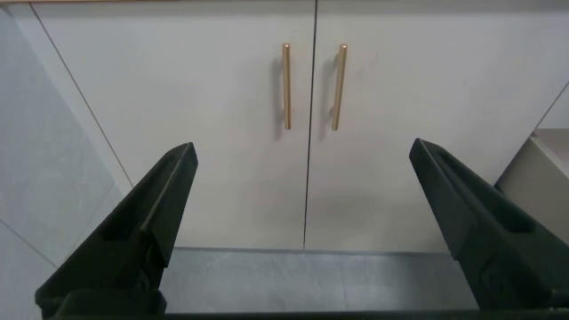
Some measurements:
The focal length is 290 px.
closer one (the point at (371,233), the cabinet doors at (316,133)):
The cabinet doors at (316,133)
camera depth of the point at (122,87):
462 mm
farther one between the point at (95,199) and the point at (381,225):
The point at (381,225)
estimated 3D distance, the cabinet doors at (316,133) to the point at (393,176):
199 mm
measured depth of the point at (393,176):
597 mm
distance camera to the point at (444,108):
483 mm
